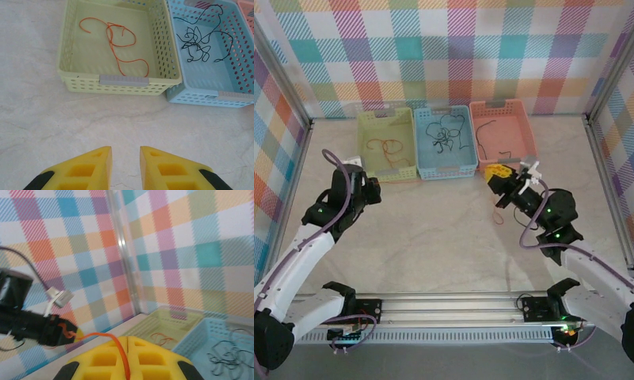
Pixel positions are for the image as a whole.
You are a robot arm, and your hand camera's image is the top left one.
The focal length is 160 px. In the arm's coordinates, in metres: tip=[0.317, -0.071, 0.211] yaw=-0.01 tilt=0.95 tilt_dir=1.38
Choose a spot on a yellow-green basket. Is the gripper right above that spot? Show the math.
Yellow-green basket: pixel (119, 81)
Spot straight below the gripper: (97, 167)
Error right in the image: about 0.017 m
Error up in the image: about 0.118 m
Image right, in the arm's axes = (cos(yaw), sin(yaw)) = (cos(-0.01), sin(-0.01)) = (1.000, -0.010)
Image up, in the arm's axes = (-sin(yaw), cos(yaw)) = (0.010, 1.000)
Move = error right * image right + error up * image up = 0.017 * (1.000, -0.010) + 0.118 * (0.010, 1.000) = (0.018, 0.118) m
New position = tip + move = (0.317, -0.071) + (0.018, 0.118) = (0.335, 0.047) m
Length of the move = sqrt(0.018^2 + 0.118^2) = 0.119 m
Lined up (within 0.02 m)? 0.119 >= 0.02, so no
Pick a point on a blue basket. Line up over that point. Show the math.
Blue basket: pixel (206, 93)
Spot straight below the gripper: (97, 167)
Error right in the image: about 0.169 m
Error up in the image: about 0.113 m
Image right, in the arm's axes = (cos(yaw), sin(yaw)) = (cos(-0.01), sin(-0.01)) = (1.000, -0.010)
Image up, in the arm's axes = (-sin(yaw), cos(yaw)) = (0.010, 1.000)
Move = error right * image right + error up * image up = 0.169 * (1.000, -0.010) + 0.113 * (0.010, 1.000) = (0.170, 0.111) m
New position = tip + move = (0.317, -0.071) + (0.170, 0.111) = (0.487, 0.040) m
Length of the move = sqrt(0.170^2 + 0.111^2) = 0.203 m
Lined up before the move (within 0.02 m)? 0.203 >= 0.02, so no
